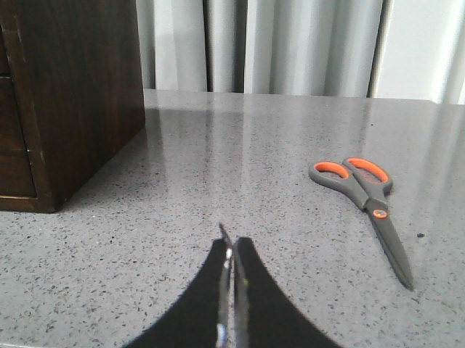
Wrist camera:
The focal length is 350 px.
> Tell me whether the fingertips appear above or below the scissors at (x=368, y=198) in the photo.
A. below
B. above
A
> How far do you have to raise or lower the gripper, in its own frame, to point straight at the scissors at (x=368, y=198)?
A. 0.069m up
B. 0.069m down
B
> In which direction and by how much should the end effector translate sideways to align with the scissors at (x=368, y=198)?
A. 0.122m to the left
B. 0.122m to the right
B
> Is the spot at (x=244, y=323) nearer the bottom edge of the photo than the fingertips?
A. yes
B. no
A
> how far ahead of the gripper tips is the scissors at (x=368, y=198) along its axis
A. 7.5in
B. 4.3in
A
